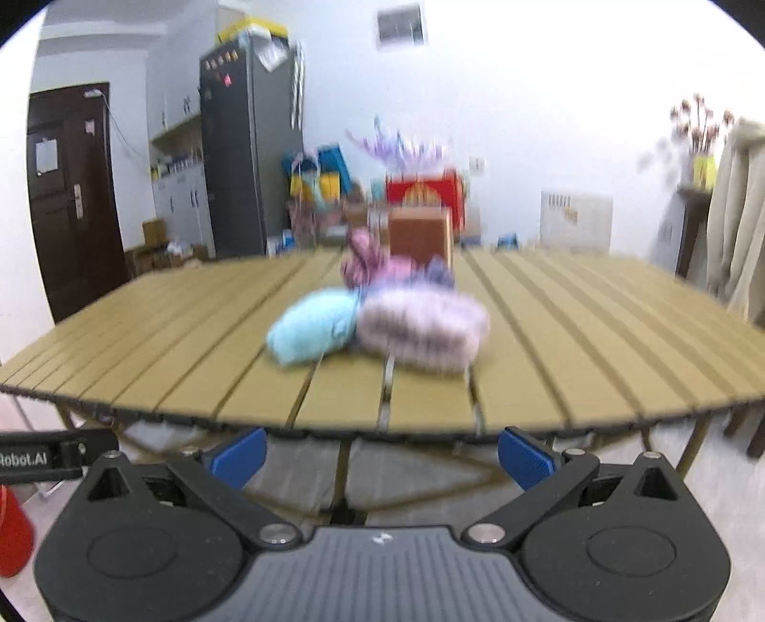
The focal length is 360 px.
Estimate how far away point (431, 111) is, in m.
1.839
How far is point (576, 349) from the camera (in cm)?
28.7
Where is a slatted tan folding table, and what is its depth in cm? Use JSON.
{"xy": [573, 335], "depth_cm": 31.1}
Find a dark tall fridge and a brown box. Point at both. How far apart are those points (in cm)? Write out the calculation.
Dark tall fridge: pixel (249, 153), depth ≈ 188.7 cm
Brown box: pixel (421, 235), depth ≈ 38.9 cm
Offset in the image plane ≈ 140.1 cm
Depth offset = 188.7 - 38.9 = 149.8 cm
Distance = sqrt(offset in the image plane^2 + depth offset^2) = sqrt(140.1^2 + 149.8^2) = 205.1 cm
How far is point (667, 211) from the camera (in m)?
1.459
